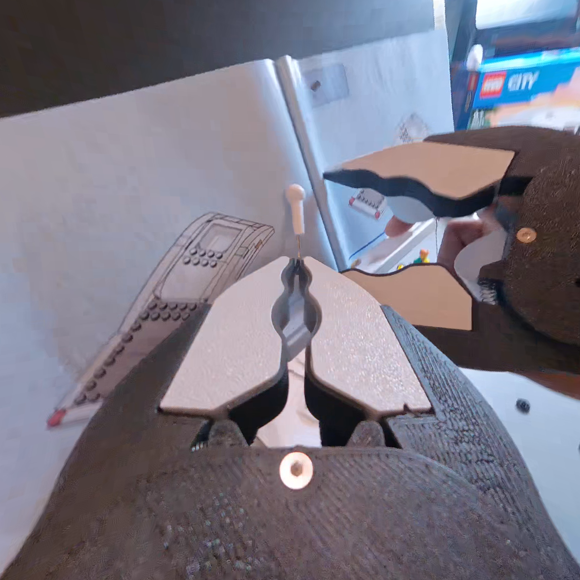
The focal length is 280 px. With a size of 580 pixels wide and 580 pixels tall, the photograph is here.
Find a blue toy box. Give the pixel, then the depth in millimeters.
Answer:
(541, 91), 389 millimeters

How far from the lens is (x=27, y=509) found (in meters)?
0.107

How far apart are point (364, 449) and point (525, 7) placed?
65.7cm

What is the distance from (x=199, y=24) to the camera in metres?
0.111

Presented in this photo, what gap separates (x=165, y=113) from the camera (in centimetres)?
11.1

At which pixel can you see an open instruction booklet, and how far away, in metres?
(145, 163), 0.111 metres

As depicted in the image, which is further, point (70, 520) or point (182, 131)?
point (182, 131)

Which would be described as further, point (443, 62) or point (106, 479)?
point (443, 62)

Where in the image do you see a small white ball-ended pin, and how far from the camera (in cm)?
(295, 208), 14.4 cm

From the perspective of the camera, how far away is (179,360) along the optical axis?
7.7 centimetres

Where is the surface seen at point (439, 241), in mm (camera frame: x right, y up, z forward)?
(258, 85, 467)

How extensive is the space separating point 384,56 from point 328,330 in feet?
0.607

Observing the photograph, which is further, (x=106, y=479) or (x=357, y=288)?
(x=357, y=288)

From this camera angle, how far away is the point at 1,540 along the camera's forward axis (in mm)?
101

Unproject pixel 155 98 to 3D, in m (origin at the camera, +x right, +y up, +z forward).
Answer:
(-0.053, 0.076, 0.109)

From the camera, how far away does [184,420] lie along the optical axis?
0.064 meters

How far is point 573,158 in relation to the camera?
0.322ft

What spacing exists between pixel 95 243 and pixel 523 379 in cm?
38.0

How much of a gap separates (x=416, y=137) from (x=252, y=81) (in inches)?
5.36

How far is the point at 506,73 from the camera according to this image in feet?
1.247
